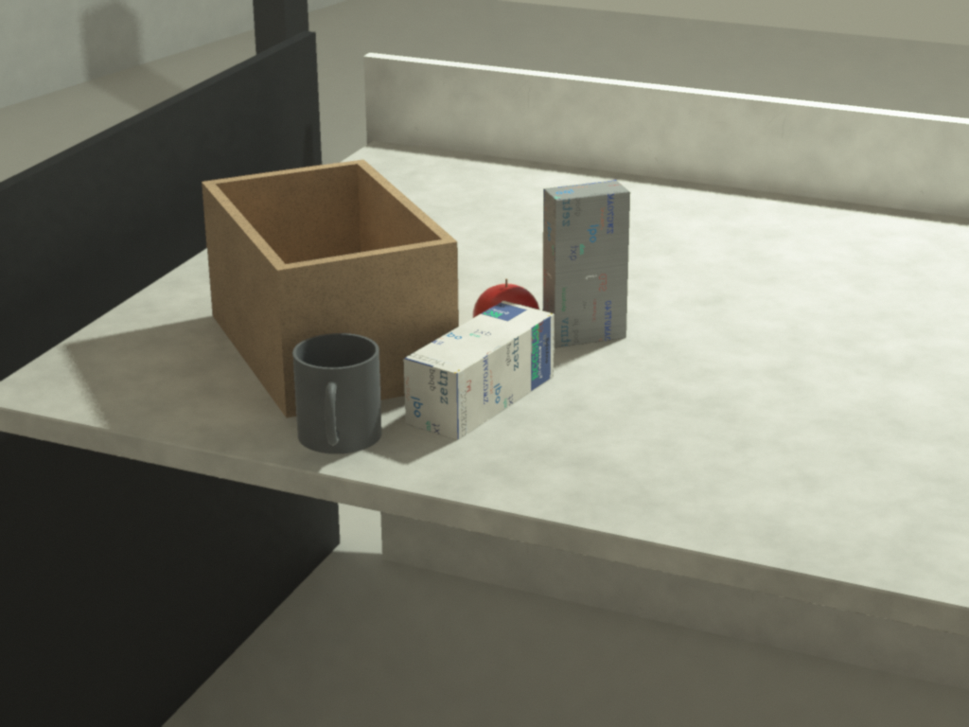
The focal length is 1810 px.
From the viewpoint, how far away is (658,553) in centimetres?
169.2

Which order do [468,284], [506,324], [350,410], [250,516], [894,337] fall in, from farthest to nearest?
1. [250,516]
2. [468,284]
3. [894,337]
4. [506,324]
5. [350,410]

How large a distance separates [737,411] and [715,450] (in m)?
0.095

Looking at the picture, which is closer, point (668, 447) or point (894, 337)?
point (668, 447)

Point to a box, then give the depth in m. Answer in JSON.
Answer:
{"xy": [586, 261], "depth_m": 2.054}

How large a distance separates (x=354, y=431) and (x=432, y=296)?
0.611ft

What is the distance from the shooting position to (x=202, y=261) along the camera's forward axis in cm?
234.1

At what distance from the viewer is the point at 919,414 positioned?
1928 millimetres

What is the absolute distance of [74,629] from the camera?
7.962ft

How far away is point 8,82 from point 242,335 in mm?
3770

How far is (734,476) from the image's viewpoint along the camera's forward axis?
1805 millimetres

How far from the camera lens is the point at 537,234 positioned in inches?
95.30

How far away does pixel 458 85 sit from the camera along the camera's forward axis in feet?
8.843

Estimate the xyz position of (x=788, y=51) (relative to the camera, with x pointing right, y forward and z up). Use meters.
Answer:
(1.017, 6.046, 1.042)

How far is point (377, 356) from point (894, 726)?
122.2 cm

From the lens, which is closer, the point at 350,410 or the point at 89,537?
the point at 350,410

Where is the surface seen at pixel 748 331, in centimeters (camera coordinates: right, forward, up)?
(31.0, 212.6, 3.7)

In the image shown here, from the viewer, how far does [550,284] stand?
2.071 meters
